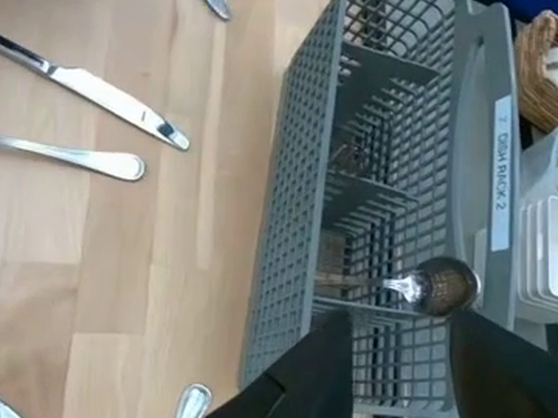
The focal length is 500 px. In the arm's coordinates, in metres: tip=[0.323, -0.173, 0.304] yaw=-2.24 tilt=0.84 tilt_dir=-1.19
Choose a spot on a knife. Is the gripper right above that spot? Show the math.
Knife: at (73, 78)
Going straight down, the gripper lands at: (158, 404)
Gap right in the picture ≈ -0.096 m
Gap up in the picture ≈ 0.237 m
Picture right, in the arm's axes = (cos(yaw), sin(yaw)) = (cos(-2.24), sin(-2.24)) = (-0.620, -0.784)
Picture up, in the arm's axes = (-sin(yaw), cos(yaw)) = (0.784, -0.620)
Move = gap right × picture right + gap up × picture up = -0.096 × (-0.620, -0.784) + 0.237 × (0.784, -0.620) = (0.245, -0.072) m
Target = tip + move = (0.323, -0.173) + (0.245, -0.072) = (0.568, -0.245) m
Distance to move = √(0.245² + (-0.072)²) = 0.255 m
Lined up (within 0.02 m)? 0.255 ≥ 0.02, so no
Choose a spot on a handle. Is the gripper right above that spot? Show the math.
Handle: at (121, 166)
Going straight down, the gripper lands at: (158, 404)
Gap right in the picture ≈ -0.051 m
Gap up in the picture ≈ 0.174 m
Picture right, in the arm's axes = (cos(yaw), sin(yaw)) = (cos(-2.24), sin(-2.24)) = (-0.620, -0.784)
Picture up, in the arm's axes = (-sin(yaw), cos(yaw)) = (0.784, -0.620)
Move = gap right × picture right + gap up × picture up = -0.051 × (-0.620, -0.784) + 0.174 × (0.784, -0.620) = (0.168, -0.068) m
Target = tip + move = (0.323, -0.173) + (0.168, -0.068) = (0.491, -0.241) m
Distance to move = √(0.168² + (-0.068)²) = 0.181 m
Lined up (within 0.02 m)? 0.181 ≥ 0.02, so no
